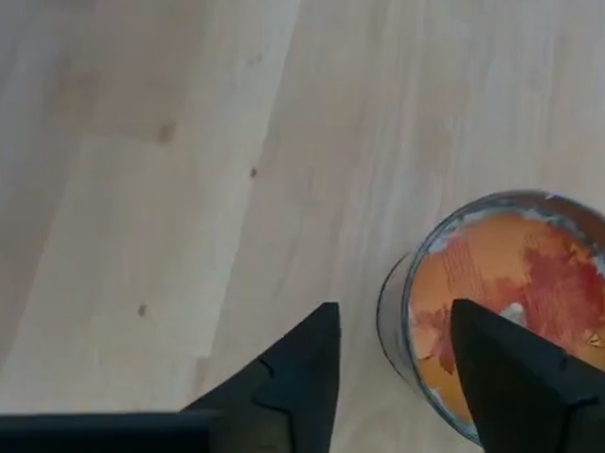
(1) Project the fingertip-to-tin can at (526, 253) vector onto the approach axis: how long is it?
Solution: 25 mm.
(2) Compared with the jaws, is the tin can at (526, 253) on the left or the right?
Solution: Right.
